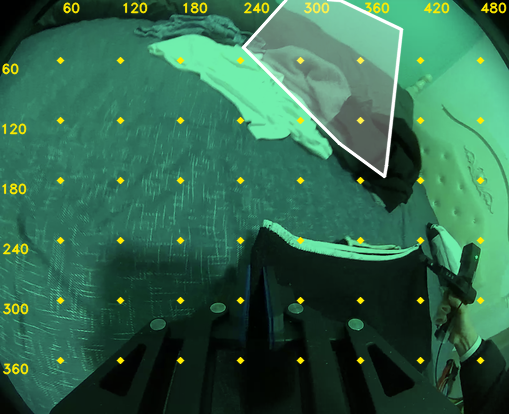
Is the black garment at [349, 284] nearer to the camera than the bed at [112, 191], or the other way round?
the bed
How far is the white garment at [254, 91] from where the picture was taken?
0.25 meters
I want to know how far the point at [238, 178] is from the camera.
0.18 meters
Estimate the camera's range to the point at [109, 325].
0.08 meters
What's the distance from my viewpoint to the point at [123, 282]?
0.09 meters
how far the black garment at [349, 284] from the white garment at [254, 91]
0.29 meters
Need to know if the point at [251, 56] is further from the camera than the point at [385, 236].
no
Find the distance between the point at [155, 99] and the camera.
0.16 meters
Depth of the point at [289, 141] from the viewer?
0.26 meters
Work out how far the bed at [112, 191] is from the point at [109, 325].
0.09 meters
